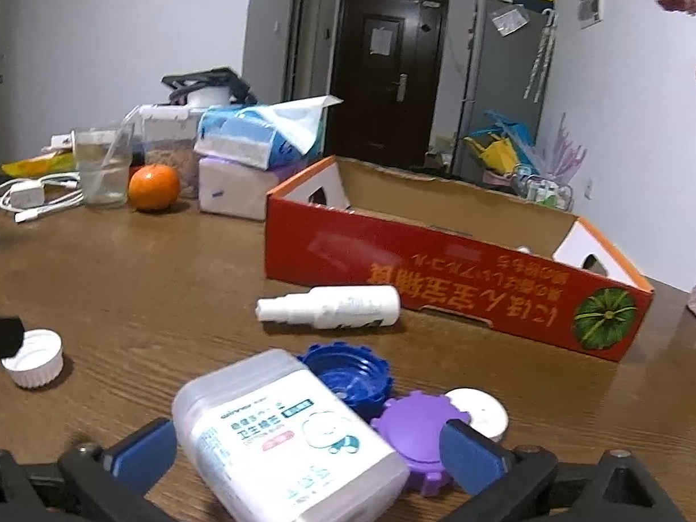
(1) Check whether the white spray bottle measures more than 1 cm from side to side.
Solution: Yes
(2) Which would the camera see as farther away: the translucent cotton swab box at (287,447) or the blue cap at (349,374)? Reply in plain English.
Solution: Between the translucent cotton swab box at (287,447) and the blue cap at (349,374), the greater distance from the camera belongs to the blue cap.
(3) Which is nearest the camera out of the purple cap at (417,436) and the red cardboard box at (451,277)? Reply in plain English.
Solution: Between the purple cap at (417,436) and the red cardboard box at (451,277), the lens is nearest to the purple cap.
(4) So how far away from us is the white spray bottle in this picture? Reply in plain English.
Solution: The estimated depth of the white spray bottle from the camera is 28.3 cm.
